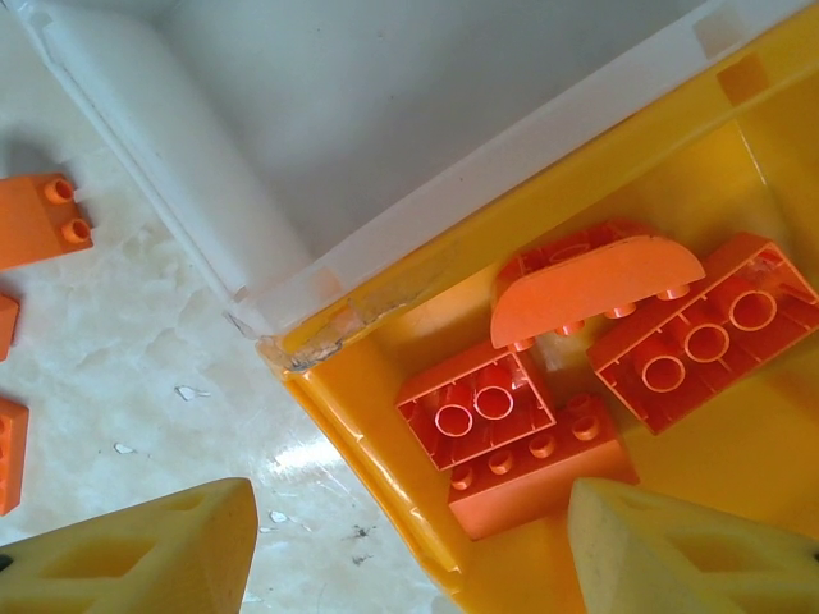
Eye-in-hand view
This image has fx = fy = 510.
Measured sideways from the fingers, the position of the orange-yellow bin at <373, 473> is 0.5 inches left.
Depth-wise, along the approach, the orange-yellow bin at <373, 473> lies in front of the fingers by 2.4 inches.
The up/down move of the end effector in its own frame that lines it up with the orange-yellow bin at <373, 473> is 2.0 inches down.
